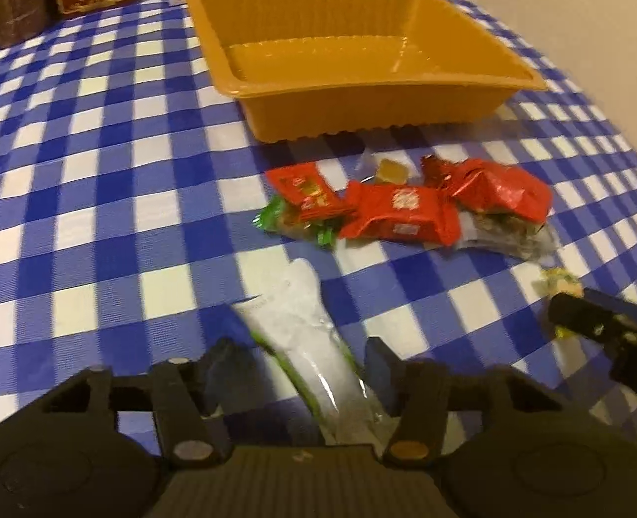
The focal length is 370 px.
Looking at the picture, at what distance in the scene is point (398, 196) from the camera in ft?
0.670

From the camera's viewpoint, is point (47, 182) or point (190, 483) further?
point (47, 182)

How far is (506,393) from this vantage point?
0.257 feet

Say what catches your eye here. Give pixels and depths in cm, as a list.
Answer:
- empty orange tray [361,105]: 22.7 cm
- long white packet [307,333]: 17.0 cm

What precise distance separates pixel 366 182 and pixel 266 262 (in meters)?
0.085

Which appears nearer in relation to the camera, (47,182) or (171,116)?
(47,182)

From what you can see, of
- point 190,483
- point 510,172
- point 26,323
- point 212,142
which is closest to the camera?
point 190,483

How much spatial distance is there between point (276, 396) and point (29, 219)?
0.637 ft

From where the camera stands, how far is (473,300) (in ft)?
0.671

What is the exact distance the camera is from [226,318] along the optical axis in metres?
0.181

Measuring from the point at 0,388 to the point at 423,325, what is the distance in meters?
0.237

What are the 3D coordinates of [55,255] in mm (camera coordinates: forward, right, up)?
(179, -156, 1)

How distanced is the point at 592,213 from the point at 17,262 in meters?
0.448

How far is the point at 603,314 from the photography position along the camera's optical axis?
138 millimetres

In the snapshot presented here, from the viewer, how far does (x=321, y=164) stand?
24.3cm

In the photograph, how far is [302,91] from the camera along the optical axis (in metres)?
0.196

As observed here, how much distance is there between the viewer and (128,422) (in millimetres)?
144

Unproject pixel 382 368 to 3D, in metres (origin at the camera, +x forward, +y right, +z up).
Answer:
(0.113, 0.021, -0.035)
